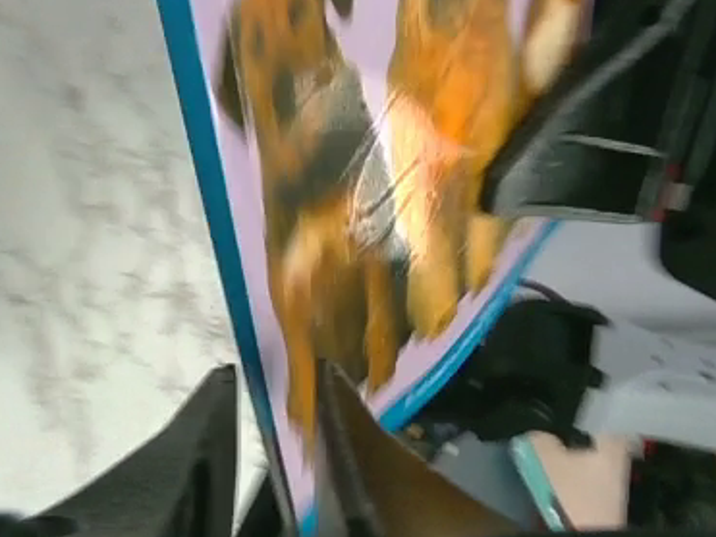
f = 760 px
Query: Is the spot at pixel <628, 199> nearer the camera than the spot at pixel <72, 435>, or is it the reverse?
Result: the spot at pixel <628, 199>
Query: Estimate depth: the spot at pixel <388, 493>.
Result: 8.3 centimeters
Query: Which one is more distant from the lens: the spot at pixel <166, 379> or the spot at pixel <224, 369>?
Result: the spot at pixel <166, 379>
